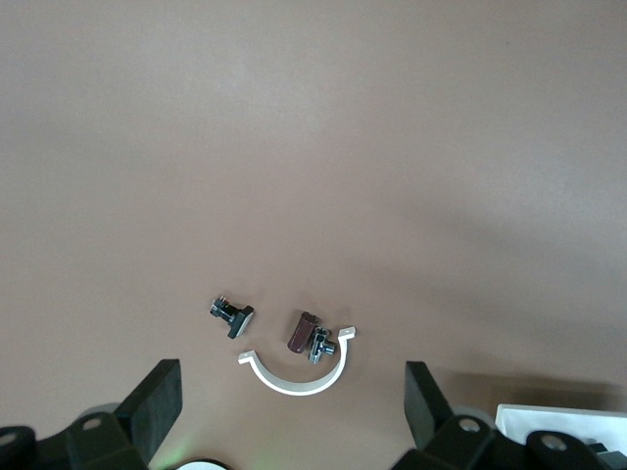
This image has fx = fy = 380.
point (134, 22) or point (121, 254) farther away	Point (121, 254)
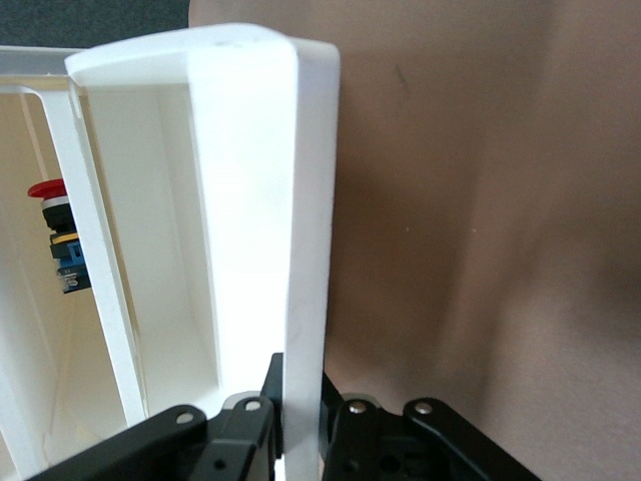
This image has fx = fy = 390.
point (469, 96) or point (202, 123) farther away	Point (202, 123)
